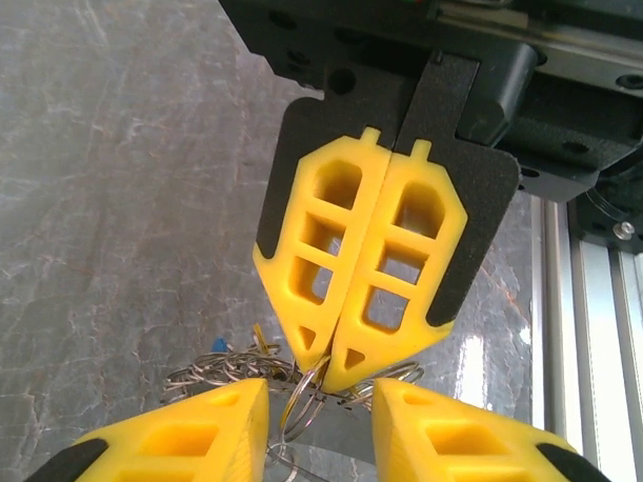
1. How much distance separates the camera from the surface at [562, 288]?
Along the camera's viewing axis, the surface at [562, 288] is 30.1cm out.
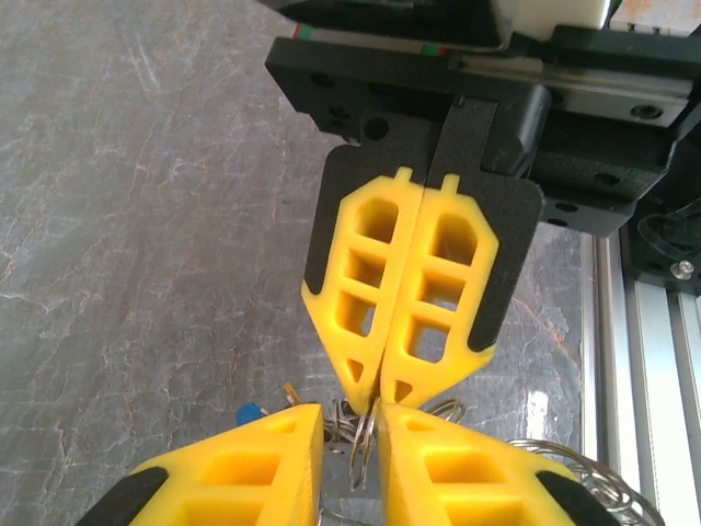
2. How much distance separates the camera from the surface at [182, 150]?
Along the camera's viewing axis, the surface at [182, 150] is 37.5cm out.
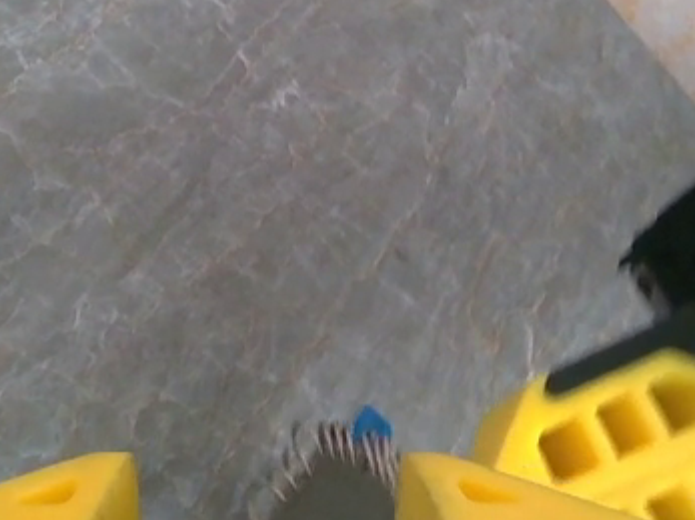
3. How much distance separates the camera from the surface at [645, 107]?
Along the camera's viewing axis, the surface at [645, 107] is 59.5cm out.
